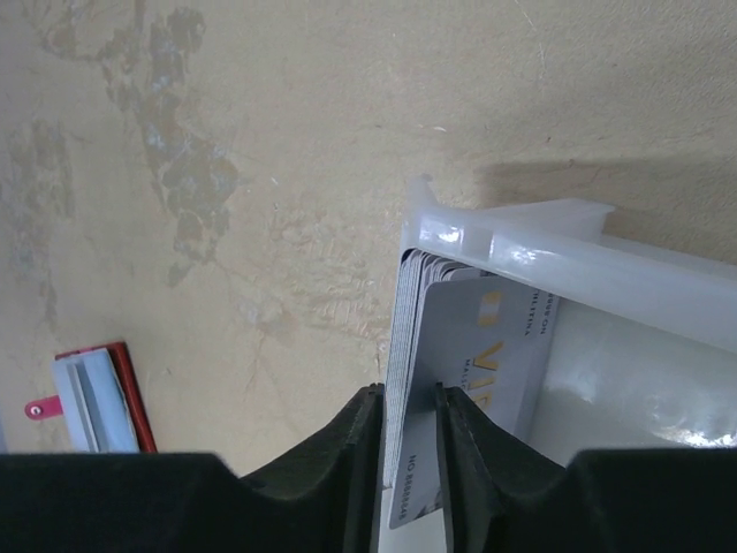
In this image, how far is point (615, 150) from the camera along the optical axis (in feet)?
0.499

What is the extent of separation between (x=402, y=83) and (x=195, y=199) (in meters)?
0.168

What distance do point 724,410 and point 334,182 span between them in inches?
7.01

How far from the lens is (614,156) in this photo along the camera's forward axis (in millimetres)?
153

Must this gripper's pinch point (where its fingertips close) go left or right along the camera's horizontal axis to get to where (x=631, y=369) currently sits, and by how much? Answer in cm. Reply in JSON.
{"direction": "right", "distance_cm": 7.6}

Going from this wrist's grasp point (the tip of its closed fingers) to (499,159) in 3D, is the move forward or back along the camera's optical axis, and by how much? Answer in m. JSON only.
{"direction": "forward", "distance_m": 0.032}

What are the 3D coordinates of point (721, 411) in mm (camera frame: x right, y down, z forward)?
(110, 42, 143)

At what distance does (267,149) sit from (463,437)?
0.207 m

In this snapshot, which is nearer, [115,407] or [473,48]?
[473,48]

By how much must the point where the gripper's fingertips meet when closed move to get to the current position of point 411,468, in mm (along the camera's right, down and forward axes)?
(0, 30, 4)

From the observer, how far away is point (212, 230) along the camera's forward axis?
0.310m

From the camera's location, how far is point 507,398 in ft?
0.559

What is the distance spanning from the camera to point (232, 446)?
34.4 centimetres

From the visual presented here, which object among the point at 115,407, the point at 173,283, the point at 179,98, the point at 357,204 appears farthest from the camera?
the point at 115,407

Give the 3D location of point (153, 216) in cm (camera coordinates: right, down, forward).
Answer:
(-14.5, -4.1, 35.5)

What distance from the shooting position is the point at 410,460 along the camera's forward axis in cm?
14.9

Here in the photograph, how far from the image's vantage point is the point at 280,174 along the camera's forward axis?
0.854 feet

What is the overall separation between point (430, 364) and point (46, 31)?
0.435 meters

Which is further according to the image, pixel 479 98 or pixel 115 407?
pixel 115 407

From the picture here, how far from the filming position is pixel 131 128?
1.157 feet

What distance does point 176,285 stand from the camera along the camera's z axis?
1.153 ft

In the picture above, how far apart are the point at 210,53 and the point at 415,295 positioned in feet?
0.720

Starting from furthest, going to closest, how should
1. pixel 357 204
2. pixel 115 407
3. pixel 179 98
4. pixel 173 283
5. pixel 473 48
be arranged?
pixel 115 407, pixel 173 283, pixel 179 98, pixel 357 204, pixel 473 48

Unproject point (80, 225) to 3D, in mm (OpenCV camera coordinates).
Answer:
(-239, -43, 440)

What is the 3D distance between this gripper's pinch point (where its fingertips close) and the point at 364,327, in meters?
0.094

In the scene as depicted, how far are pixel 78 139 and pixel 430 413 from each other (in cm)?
38.7

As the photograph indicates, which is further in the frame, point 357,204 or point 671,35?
point 357,204
